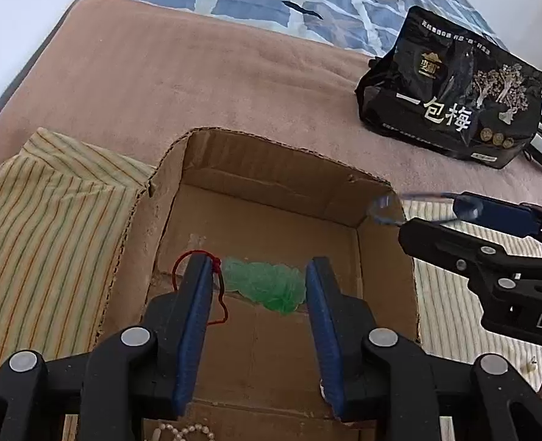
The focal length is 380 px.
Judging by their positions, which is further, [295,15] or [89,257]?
[295,15]

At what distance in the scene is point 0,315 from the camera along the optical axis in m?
0.20

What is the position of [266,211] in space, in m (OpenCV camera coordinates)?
(-0.003, -0.007, 0.300)

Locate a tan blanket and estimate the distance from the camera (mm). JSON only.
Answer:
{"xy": [194, 73], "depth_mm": 388}

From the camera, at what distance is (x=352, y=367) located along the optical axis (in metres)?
0.07

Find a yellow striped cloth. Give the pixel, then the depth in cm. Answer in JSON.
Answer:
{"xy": [23, 248], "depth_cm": 22.6}

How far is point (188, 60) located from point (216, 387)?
345mm

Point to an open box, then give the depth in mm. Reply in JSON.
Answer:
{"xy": [194, 177], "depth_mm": 287}

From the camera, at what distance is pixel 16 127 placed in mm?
278

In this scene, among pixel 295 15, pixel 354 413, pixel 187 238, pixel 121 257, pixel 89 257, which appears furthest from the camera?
pixel 295 15

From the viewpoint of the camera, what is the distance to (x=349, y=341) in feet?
0.26

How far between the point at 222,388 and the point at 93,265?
0.12 m

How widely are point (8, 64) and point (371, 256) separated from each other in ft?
1.30

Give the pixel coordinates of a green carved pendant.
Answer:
(263, 282)

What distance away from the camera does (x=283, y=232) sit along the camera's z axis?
0.29 metres

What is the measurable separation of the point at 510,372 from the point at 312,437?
18.7 centimetres

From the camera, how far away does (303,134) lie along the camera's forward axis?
0.38 m

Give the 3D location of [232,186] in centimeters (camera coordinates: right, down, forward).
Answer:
(-3.0, -2.6, 29.2)

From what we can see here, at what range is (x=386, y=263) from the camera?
264 millimetres

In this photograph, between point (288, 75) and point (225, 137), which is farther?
point (288, 75)

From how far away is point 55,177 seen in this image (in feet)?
0.86
